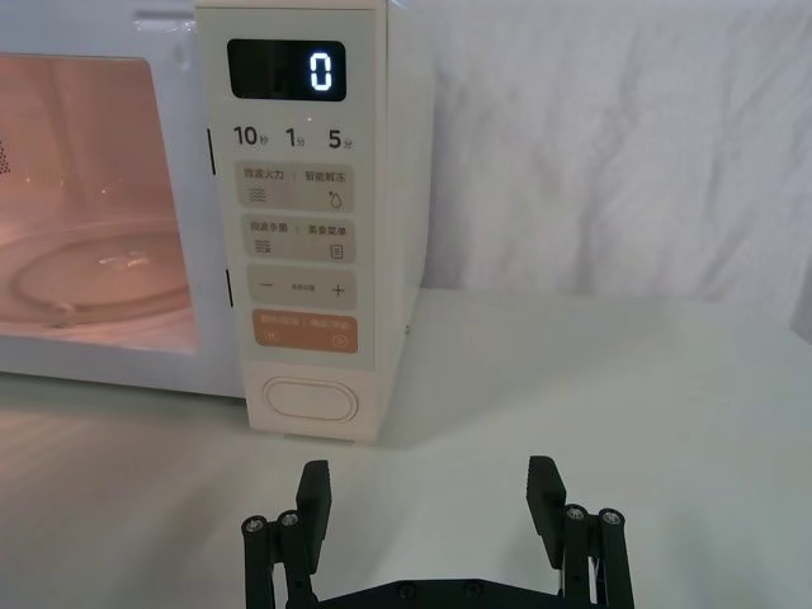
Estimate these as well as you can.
The object referred to as the orange key is roughly 5.8 cm long.
The orange key sits 27.3 cm from the camera.
